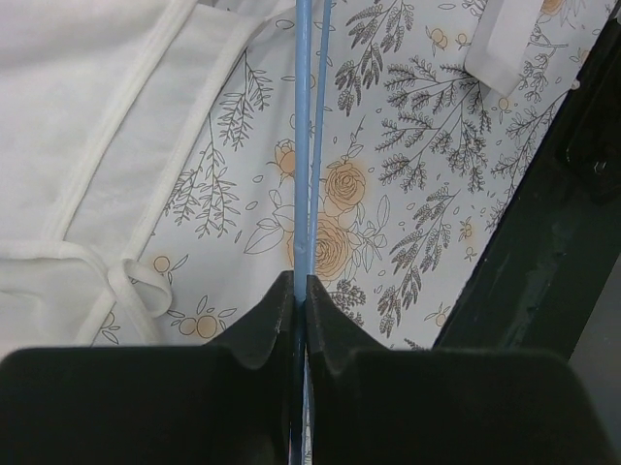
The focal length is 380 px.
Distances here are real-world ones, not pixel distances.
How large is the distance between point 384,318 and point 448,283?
0.177 ft

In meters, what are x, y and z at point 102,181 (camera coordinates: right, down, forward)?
(-0.100, -0.027, 0.189)

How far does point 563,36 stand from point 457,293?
21.3 cm

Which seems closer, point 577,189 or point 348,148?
point 348,148

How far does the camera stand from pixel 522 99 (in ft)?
0.905

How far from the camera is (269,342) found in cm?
8.0

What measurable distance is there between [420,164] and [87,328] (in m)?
0.216

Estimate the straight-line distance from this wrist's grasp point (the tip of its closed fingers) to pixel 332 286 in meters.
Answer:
0.086

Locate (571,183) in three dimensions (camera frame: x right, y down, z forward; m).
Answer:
(0.211, -0.041, 0.296)

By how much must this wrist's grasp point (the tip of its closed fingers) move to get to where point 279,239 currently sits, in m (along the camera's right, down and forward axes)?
(-0.012, -0.016, 0.071)

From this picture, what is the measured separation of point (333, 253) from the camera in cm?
23.2

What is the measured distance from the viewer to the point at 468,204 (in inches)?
10.38

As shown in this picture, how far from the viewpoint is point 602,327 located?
31.6 cm

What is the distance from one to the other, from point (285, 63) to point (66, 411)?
0.718 ft

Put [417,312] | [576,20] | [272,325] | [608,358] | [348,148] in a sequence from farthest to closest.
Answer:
[608,358] → [576,20] → [417,312] → [348,148] → [272,325]

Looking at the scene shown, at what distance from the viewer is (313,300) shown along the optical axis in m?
0.107

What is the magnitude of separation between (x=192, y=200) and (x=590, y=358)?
0.341m

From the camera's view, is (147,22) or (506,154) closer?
(147,22)

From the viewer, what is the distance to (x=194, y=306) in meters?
0.206

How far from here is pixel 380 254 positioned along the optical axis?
0.796ft

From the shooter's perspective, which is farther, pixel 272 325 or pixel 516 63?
pixel 516 63

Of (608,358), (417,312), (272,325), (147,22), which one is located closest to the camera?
(272,325)

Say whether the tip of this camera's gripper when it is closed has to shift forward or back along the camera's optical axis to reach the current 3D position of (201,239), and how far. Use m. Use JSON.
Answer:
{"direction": "forward", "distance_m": 0.057}

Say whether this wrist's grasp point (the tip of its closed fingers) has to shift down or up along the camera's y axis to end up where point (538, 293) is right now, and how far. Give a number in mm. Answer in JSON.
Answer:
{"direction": "down", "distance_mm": 26}

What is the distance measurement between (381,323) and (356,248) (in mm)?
52

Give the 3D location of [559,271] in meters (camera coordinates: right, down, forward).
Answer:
(0.202, 0.028, 0.296)

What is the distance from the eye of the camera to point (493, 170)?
27.0 centimetres
